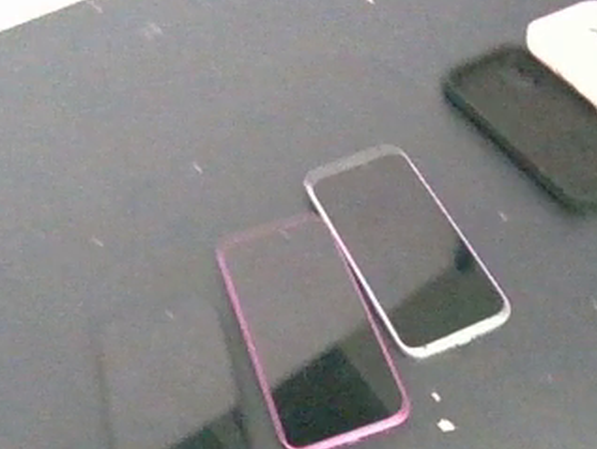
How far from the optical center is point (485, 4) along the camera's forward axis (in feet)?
2.029

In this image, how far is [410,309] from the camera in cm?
42.5

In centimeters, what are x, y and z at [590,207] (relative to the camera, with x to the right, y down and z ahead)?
(19.0, -1.1, 47.7)

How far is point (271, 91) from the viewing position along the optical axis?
55.9 centimetres

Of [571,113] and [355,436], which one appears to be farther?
[571,113]

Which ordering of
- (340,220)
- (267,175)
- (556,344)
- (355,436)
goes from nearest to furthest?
(355,436) < (556,344) < (340,220) < (267,175)

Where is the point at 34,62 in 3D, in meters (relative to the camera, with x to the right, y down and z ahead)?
(-0.202, -0.122, 0.590)

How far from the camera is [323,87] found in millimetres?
559

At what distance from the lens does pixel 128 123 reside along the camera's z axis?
54.2cm

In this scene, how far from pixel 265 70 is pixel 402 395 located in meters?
0.288

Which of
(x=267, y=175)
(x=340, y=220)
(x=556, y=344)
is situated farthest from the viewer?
(x=267, y=175)

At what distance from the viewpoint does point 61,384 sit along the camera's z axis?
1.341 ft

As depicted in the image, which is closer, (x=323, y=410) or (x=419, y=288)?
(x=323, y=410)

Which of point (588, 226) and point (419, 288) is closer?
point (419, 288)

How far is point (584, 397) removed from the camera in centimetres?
39.1

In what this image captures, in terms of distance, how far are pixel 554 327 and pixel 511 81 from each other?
0.689 feet

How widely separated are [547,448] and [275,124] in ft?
0.944

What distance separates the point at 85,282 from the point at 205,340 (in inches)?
3.51

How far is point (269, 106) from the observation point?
1.801ft

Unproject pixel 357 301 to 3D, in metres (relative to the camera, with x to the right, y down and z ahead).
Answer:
(0.035, 0.045, 0.428)

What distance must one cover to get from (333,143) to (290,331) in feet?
0.520

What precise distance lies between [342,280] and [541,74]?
242 millimetres

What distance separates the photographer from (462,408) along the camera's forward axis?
1.278ft
